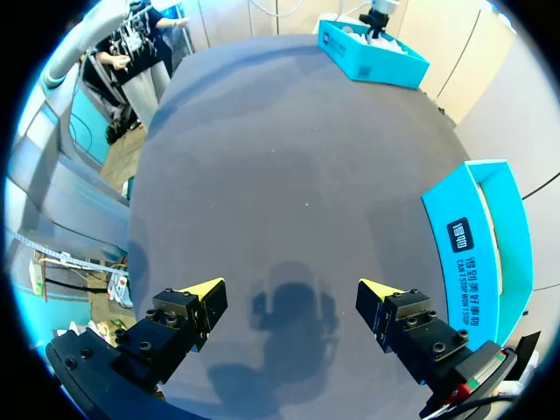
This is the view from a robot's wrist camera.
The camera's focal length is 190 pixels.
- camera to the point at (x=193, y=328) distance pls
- roughly 2.6 inches
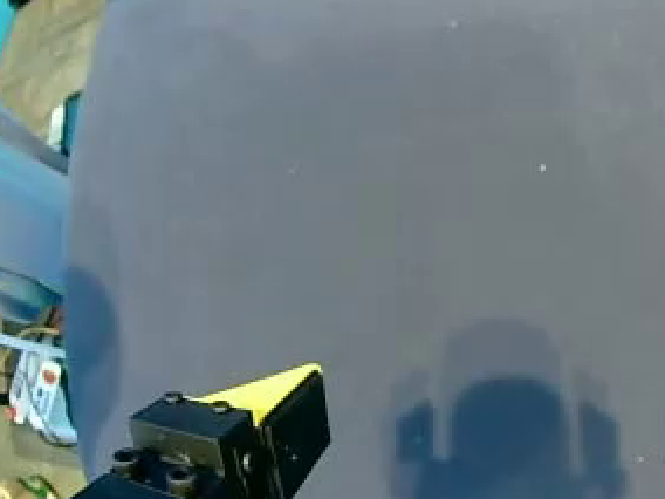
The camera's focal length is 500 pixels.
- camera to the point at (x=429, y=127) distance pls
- roughly 12.2 inches
